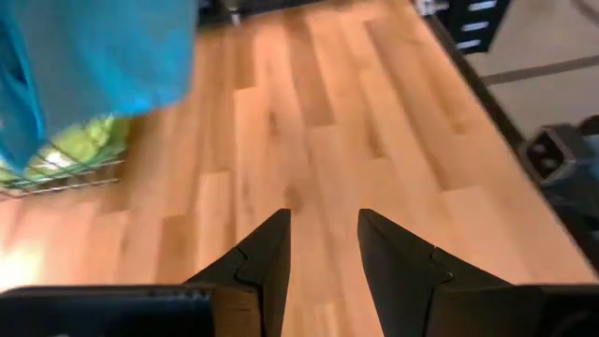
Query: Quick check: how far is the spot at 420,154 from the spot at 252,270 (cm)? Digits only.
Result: 32.2
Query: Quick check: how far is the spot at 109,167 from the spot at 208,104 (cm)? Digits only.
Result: 15.5
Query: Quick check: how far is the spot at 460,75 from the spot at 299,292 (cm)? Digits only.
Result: 35.2
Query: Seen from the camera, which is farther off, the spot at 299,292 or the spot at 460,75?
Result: spot at 460,75
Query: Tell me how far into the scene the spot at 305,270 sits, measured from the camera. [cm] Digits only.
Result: 29.0
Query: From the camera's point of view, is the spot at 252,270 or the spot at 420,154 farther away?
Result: spot at 420,154
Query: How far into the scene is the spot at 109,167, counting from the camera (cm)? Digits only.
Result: 39.3
